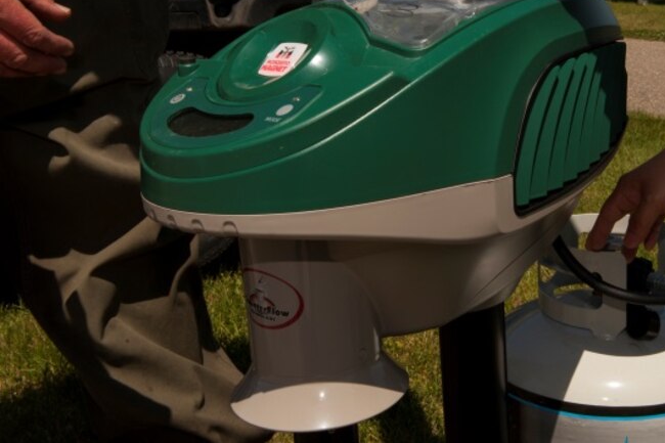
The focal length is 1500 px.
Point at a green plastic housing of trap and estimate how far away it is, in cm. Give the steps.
Pixel: (391, 99)
Edge pixels: (145, 140), (620, 62)
Apparent span = √((620 − 145)² + (140 − 62)²) = 481 px
True span ≈ 54.6 cm
Depth = focal length × true span ÷ apparent span = 1500 × 54.6 ÷ 481 = 170.3 cm
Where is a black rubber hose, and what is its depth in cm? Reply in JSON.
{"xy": [610, 286], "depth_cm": 206.9}
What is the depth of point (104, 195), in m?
2.397
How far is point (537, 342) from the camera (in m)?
2.166
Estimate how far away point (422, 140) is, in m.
1.670
